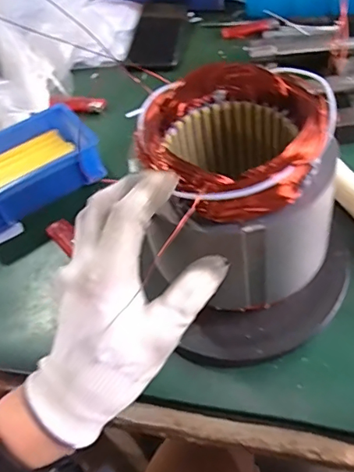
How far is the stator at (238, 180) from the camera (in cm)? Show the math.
Opposite edges: (233, 61), (233, 311)
Physical size ≈ 20.3 cm
Size in the image = 311 - 61 = 250 px
Focal length ≈ 500 px
Depth = focal length · physical size / size in the image = 500 · 20.3 / 250 = 40.6 cm
